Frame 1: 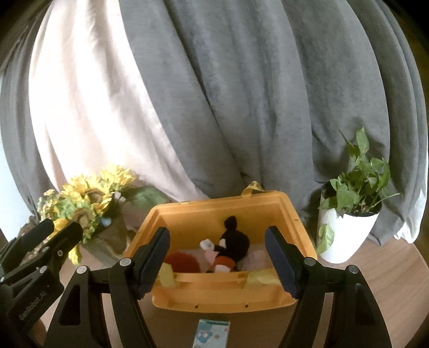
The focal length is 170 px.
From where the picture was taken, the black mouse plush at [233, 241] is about 29.0 centimeters away.
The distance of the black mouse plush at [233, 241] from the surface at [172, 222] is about 14.7 centimeters.
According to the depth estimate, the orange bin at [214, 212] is 33.6 centimeters from the camera.
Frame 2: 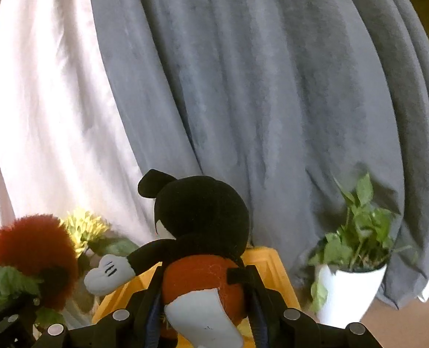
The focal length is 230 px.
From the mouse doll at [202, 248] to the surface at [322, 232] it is 46.6 centimeters.
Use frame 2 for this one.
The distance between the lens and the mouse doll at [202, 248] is 10.3 centimeters.
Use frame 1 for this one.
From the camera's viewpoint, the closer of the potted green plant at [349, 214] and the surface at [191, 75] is the potted green plant at [349, 214].
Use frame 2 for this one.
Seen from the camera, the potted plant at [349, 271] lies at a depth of 27.0 centimeters.
